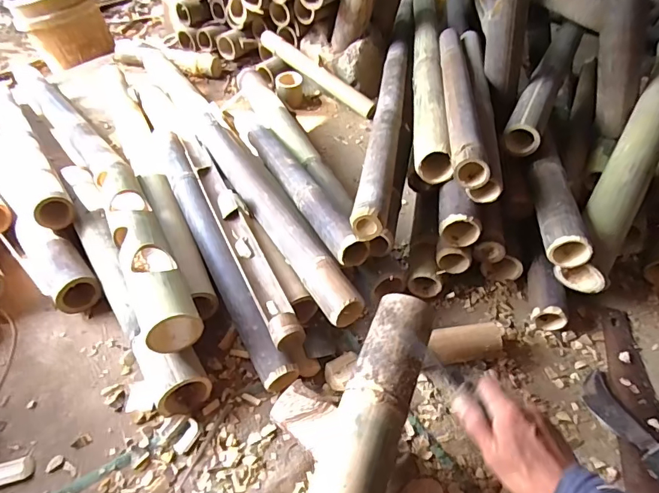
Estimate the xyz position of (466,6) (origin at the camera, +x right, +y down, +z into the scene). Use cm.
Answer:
(41.6, -73.1, 133.9)

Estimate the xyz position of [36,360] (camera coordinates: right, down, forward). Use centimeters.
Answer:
(-47.4, 18.5, 71.3)

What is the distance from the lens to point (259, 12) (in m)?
1.259

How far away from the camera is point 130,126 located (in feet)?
3.700

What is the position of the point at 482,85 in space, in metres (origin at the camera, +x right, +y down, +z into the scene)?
(0.317, -0.334, 0.912)

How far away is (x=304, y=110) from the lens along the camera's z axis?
128.1cm

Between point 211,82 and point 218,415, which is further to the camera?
point 211,82

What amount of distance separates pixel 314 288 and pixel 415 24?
3.219ft

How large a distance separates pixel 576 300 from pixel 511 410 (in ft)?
1.381

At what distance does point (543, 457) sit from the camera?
0.427 metres

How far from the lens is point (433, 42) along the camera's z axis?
110.3cm

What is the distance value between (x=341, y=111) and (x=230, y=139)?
0.416 meters

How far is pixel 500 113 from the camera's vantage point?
95.2 cm

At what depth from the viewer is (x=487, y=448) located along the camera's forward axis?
18.12 inches

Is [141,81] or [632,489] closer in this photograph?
[632,489]

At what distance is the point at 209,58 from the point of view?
1394 millimetres

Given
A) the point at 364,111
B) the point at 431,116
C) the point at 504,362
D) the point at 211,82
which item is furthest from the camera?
the point at 211,82

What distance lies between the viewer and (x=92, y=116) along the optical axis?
124.4 centimetres

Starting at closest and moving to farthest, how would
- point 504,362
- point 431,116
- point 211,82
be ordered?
point 504,362, point 431,116, point 211,82

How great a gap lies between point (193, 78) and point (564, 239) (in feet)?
3.933

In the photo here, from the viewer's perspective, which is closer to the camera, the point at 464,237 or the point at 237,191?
the point at 464,237

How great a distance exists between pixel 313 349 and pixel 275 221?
233 millimetres

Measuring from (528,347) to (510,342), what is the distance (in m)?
0.029
